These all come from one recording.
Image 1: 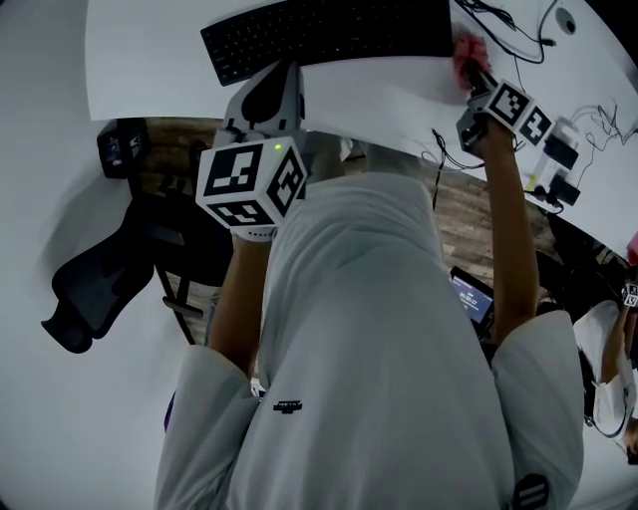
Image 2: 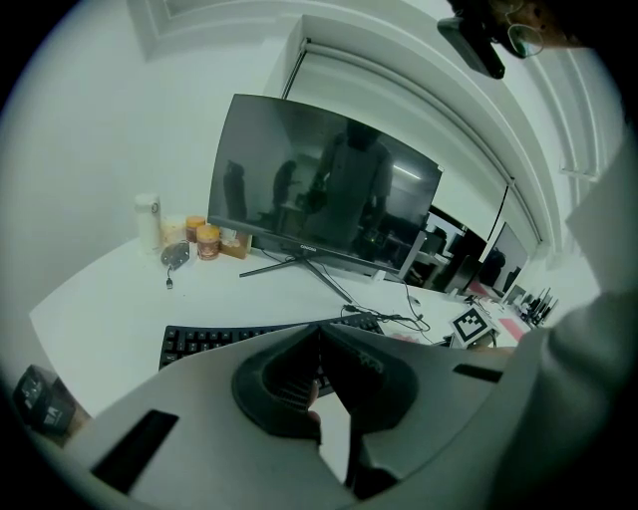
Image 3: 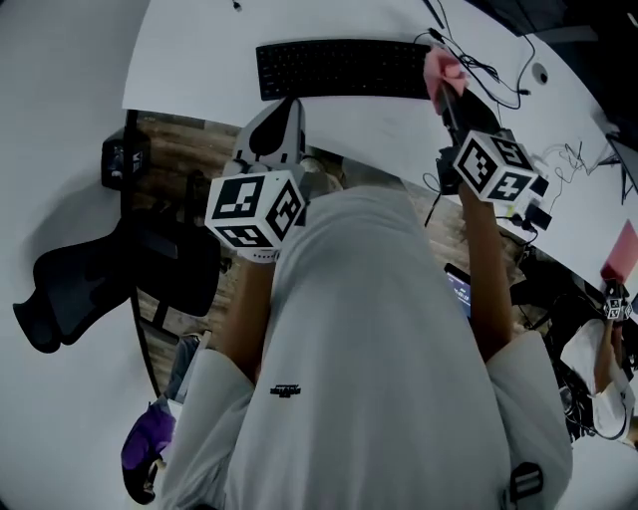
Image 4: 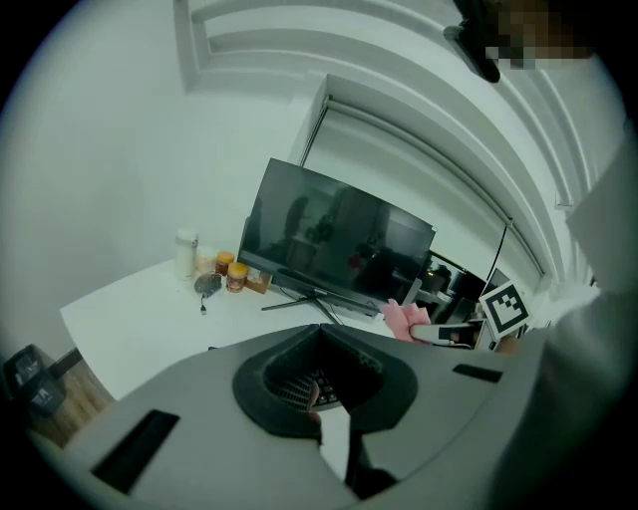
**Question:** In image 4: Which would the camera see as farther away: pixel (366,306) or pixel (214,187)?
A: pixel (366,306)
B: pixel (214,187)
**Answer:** B

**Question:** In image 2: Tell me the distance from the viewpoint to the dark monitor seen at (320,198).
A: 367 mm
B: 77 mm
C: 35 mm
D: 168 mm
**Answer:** A

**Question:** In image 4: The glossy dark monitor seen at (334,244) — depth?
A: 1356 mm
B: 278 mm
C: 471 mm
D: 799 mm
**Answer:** C

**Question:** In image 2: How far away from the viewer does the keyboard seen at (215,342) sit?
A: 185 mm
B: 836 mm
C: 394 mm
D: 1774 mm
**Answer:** A

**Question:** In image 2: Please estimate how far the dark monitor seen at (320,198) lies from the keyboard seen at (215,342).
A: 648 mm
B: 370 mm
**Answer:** B

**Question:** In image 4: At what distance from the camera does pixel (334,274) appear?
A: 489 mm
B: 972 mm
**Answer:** A

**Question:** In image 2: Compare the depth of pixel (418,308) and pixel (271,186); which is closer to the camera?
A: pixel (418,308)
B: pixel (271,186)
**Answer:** B

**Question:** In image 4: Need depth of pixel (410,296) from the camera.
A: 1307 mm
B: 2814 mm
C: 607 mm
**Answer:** C

